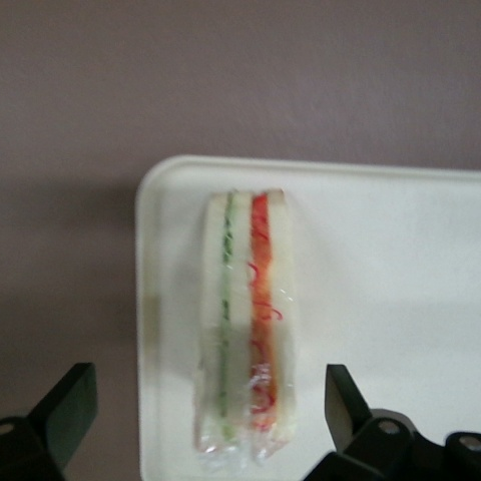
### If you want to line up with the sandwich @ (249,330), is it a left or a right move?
right

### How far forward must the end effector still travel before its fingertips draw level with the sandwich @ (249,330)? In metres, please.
0.037

